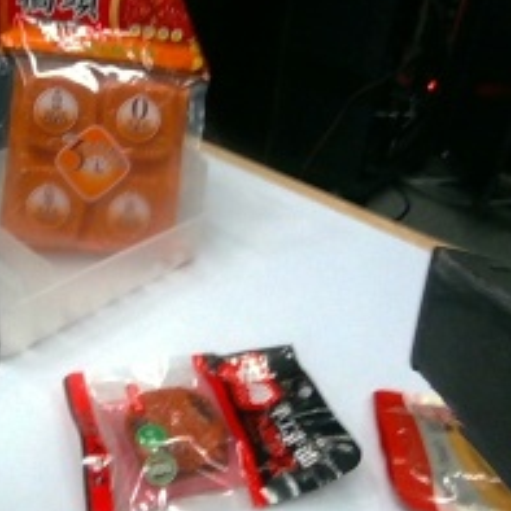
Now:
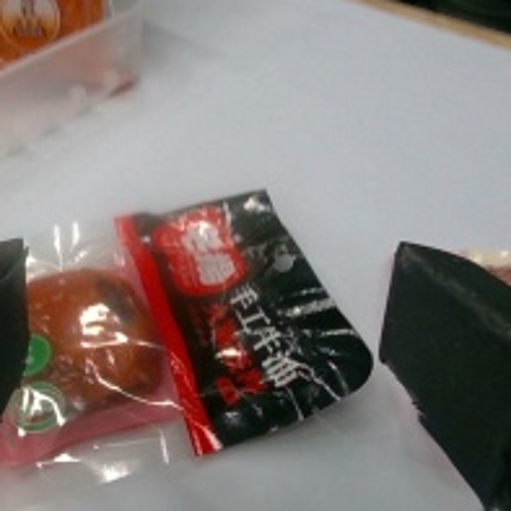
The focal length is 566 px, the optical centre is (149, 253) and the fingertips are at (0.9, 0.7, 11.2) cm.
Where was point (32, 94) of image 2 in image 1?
[130, 267]
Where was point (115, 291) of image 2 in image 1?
[199, 403]
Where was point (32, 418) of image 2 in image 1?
[154, 476]
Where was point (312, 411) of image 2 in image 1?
[326, 482]
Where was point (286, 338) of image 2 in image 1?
[308, 438]
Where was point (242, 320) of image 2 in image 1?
[279, 426]
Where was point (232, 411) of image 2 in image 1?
[277, 480]
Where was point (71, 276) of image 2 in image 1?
[170, 391]
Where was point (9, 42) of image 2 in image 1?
[112, 229]
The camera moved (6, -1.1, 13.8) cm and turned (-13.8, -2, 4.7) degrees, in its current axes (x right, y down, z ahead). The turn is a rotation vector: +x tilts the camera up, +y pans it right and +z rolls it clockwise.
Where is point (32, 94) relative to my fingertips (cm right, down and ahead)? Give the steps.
In image 1: (130, 267)
Lens distortion: small
With the camera's turn undone = (130, 267) rotated by (13.8, 2, -4.7) degrees = (145, 130)
Shift in x = 145 - 32 = 113 px
Pixels from centre = 145 - 149 = -4 px
Depth = (focal length * move right - pixels from centre * move ahead) / shift = (566 * 6 - (-4) * 13.8) / 113 = (3396 - (-55.2)) / 113 = 3451.2 / 113 = 30.5 cm
Right of the camera = (x - centre x) * depth / focal length = (32 - 149) * 30.5 / 566 = -6.3 cm
Down from the camera = (y - centre y) * depth / focal length = (94 - 253) * 30.5 / 566 = -8.6 cm
Offset = (right, down, depth) - fingertips = (-6.3, -8.6, 30.5) - (0.9, 0.7, 11.2) = (-7.2, -9.3, 19.3) cm
Between the fingers? no
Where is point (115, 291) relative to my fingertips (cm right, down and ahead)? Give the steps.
In image 1: (199, 403)
Lens distortion: small
With the camera's turn undone = (199, 403) rotated by (13.8, 2, -4.7) degrees = (223, 259)
Shift in x = 223 - 115 = 108 px
Pixels from centre = 223 - 149 = 74 px
Depth = (focal length * move right - pixels from centre * move ahead) / shift = (566 * 6 - 74 * 13.8) / 108 = (3396 - 1021.2) / 108 = 2374.8 / 108 = 22.0 cm
Right of the camera = (x - centre x) * depth / focal length = (115 - 149) * 22.0 / 566 = -1.3 cm
Down from the camera = (y - centre y) * depth / focal length = (291 - 253) * 22.0 / 566 = 1.5 cm
Offset = (right, down, depth) - fingertips = (-1.3, 1.5, 22.0) - (0.9, 0.7, 11.2) = (-2.2, 0.8, 10.8) cm
Between the fingers? no
